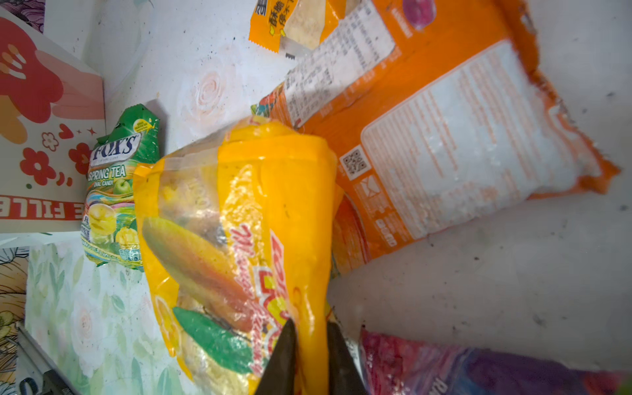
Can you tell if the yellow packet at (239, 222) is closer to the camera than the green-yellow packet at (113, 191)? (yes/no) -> Yes.
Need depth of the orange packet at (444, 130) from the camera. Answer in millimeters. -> ~91 millimeters.
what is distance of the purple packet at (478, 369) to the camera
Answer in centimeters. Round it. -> ~9 centimeters.
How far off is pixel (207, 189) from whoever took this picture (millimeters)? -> ~104 millimeters.
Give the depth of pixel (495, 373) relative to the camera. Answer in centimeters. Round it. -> ~9 centimeters.
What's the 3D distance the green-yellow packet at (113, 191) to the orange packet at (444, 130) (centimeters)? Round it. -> ~30 centimeters.
